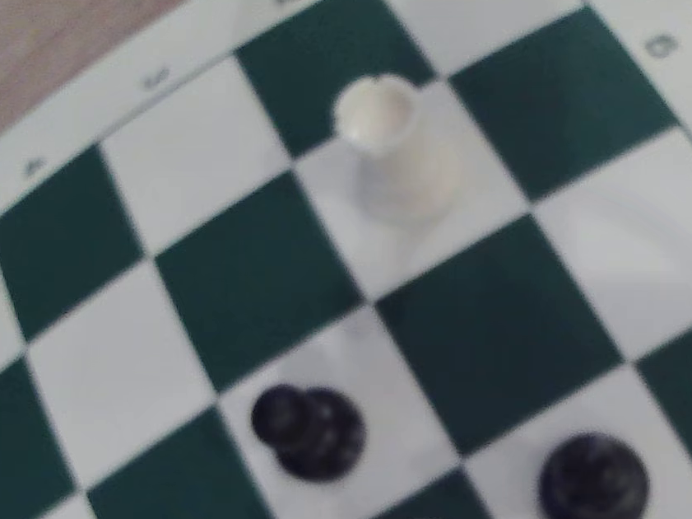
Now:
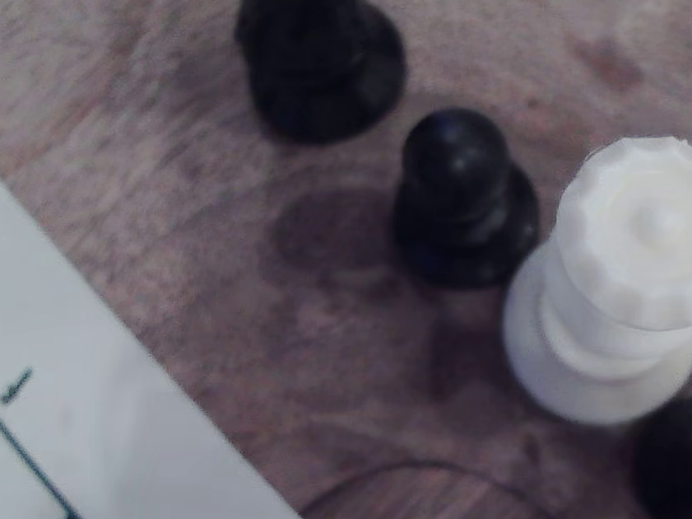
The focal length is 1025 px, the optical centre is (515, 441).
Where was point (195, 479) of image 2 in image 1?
out of view
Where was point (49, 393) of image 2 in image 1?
out of view
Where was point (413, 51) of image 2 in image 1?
out of view
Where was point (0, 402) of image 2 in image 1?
out of view
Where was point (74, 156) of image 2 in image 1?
out of view
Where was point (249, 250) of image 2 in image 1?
out of view
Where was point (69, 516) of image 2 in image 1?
out of view
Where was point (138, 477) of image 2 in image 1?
out of view
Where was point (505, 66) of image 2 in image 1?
out of view
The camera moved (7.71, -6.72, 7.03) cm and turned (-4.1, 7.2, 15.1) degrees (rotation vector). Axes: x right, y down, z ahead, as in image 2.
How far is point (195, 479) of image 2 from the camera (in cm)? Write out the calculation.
Same point in image 1: out of view, so can't triangulate
Depth by eye ≈ 12.7 cm
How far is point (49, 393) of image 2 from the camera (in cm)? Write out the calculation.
Same point in image 1: out of view, so can't triangulate
Depth by eye ≈ 12.8 cm
